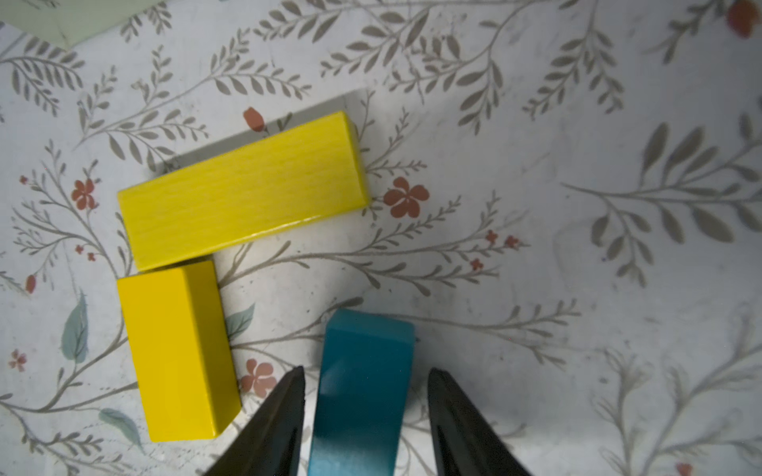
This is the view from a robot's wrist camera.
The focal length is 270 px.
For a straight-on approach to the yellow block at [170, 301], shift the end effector 72 millimetres to the left and 24 millimetres up.
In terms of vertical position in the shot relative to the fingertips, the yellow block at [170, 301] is further up.
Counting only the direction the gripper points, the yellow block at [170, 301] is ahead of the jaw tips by 13 millimetres.
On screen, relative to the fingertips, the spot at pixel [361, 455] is lower.
